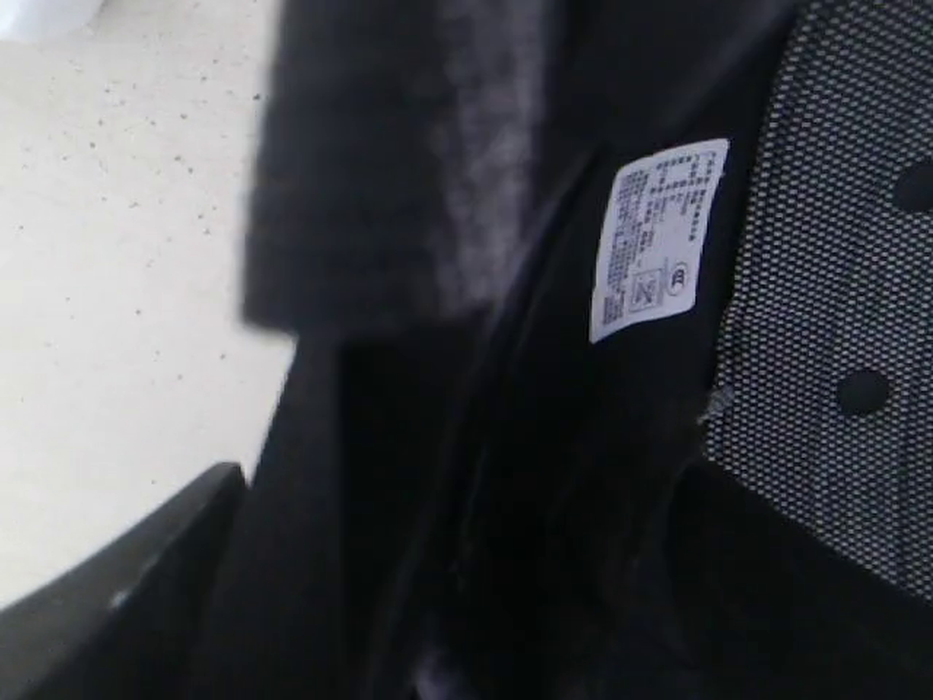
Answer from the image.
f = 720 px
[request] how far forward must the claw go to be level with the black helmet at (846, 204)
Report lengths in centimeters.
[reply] 7.0 cm
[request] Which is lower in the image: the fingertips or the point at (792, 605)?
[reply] the point at (792, 605)
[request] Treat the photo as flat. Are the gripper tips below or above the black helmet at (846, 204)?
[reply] below
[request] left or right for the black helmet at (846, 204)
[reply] right
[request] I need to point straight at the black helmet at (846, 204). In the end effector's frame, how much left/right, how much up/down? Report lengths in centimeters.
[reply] right 9.3 cm, up 3.7 cm
